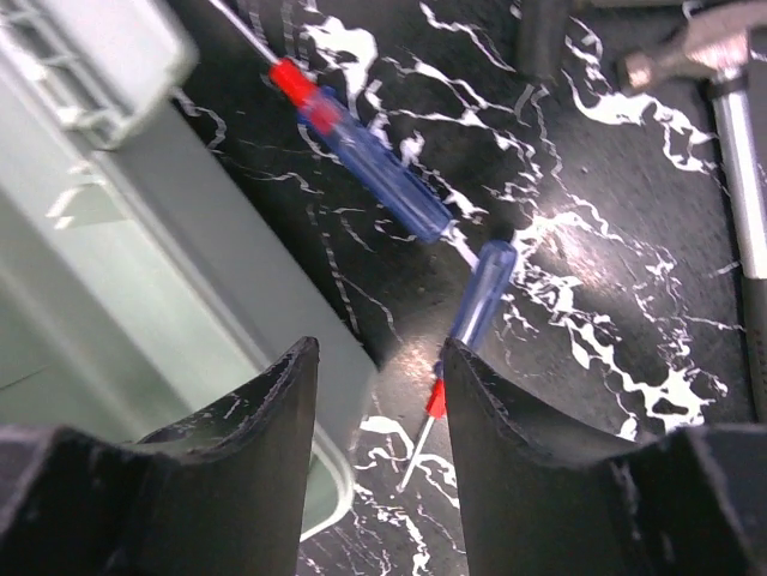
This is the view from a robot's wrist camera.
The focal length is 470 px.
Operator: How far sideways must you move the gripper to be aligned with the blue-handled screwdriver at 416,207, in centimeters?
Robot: right by 1.7 centimeters
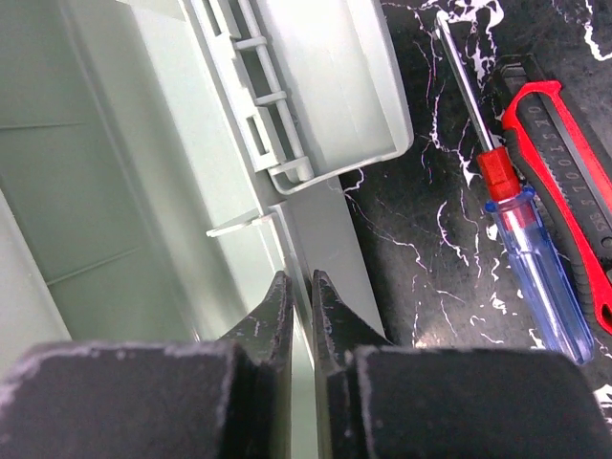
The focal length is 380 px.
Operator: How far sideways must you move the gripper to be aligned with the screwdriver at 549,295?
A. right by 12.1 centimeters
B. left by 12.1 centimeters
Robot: A
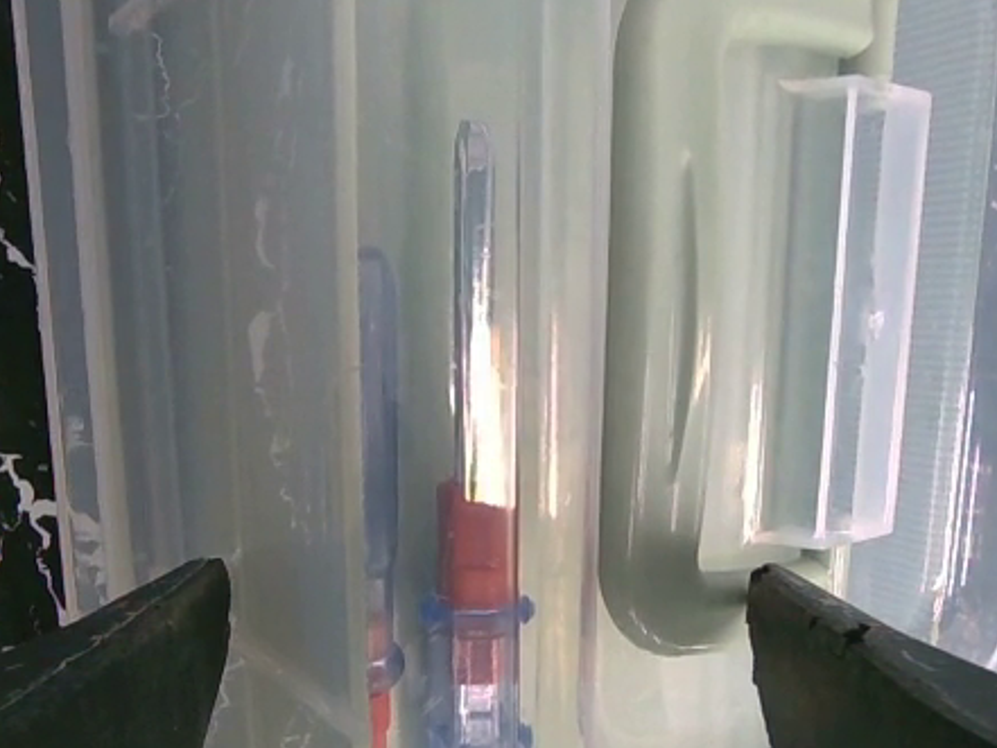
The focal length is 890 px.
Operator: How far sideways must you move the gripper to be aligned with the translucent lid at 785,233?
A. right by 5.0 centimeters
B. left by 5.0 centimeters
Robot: A
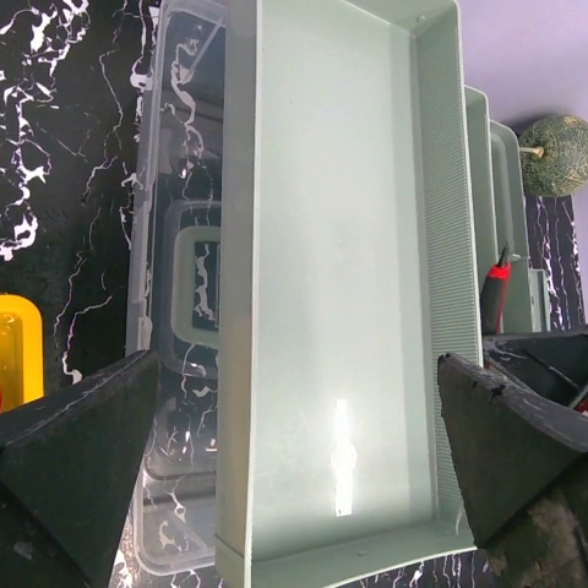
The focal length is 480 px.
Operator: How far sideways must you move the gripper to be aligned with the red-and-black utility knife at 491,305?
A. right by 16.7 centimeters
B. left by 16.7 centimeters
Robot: A
